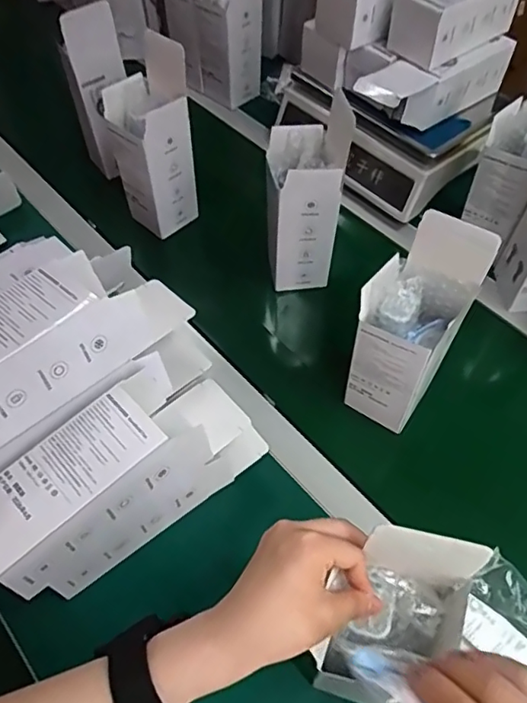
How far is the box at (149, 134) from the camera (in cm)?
72.6
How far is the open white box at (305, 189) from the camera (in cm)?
66.5
